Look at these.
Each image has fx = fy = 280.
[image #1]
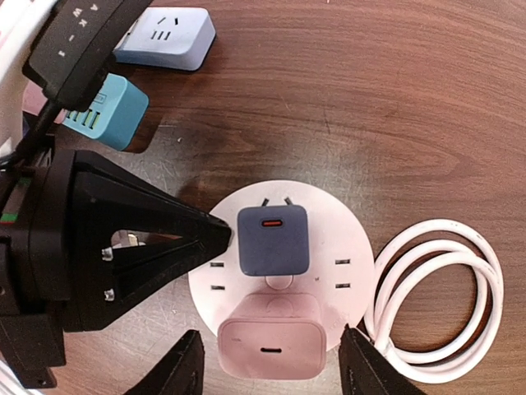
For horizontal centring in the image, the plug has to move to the right.
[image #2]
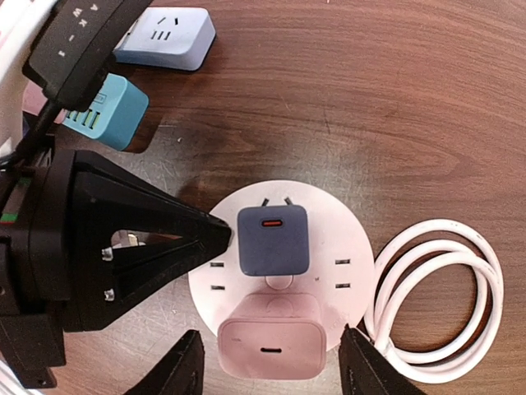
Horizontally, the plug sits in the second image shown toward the left.
